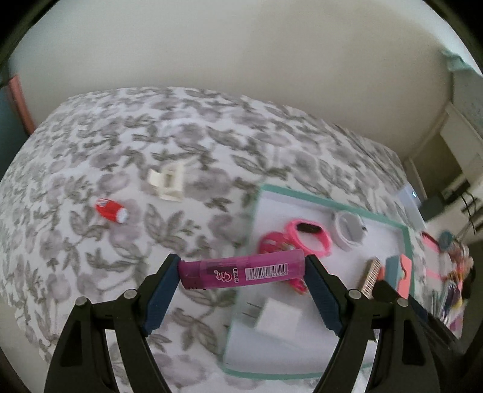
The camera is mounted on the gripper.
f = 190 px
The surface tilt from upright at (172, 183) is 68 deg.
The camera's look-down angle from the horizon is 57 deg.
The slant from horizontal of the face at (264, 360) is 0 deg.
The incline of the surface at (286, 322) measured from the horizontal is 3 deg.
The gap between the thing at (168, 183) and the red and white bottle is 4.8 centimetres.
